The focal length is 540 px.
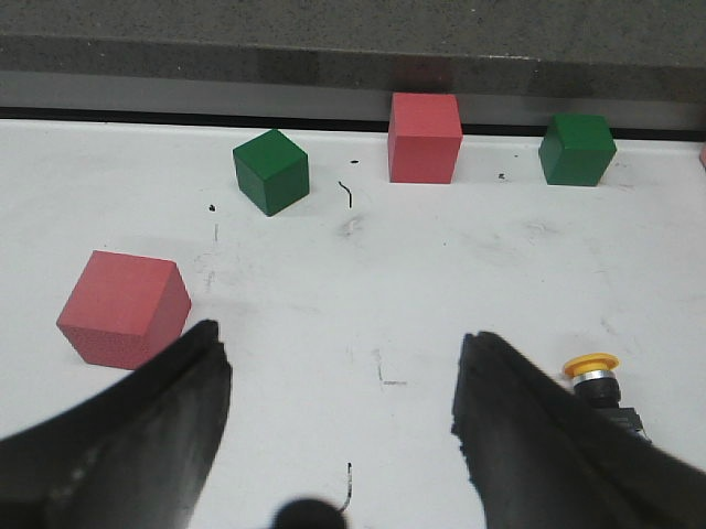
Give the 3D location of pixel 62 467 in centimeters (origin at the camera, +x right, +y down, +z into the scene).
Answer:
(-3.4, 2.7, 6.4)

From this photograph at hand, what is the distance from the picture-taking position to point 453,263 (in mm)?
462

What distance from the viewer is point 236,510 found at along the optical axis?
0.337m

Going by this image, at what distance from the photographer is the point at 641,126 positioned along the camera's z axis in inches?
22.11

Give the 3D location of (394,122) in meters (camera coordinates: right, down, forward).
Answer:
(0.036, -0.105, 0.484)

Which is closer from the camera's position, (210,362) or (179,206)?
(210,362)

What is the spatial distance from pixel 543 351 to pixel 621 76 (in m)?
0.271

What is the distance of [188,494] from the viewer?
9.6cm

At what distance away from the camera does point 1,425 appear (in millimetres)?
361

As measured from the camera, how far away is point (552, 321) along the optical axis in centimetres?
43.2

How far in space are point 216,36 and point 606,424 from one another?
0.485m

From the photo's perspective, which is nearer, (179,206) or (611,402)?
(611,402)

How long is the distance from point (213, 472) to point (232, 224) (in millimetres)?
208

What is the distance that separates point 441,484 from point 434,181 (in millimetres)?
270

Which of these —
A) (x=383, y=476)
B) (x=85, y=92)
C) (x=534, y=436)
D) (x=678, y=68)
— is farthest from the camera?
(x=85, y=92)

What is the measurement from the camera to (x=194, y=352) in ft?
0.325

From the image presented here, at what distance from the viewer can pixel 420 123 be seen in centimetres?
47.8

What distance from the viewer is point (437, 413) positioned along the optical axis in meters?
0.381

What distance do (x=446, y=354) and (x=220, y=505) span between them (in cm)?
18.6

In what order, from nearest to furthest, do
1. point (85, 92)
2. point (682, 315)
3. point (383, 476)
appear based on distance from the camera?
1. point (383, 476)
2. point (682, 315)
3. point (85, 92)

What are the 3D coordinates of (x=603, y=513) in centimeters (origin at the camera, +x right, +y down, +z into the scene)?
(3.0, 3.3, 6.6)

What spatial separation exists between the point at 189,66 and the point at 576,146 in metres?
0.359

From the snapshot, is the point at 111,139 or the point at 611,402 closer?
the point at 611,402
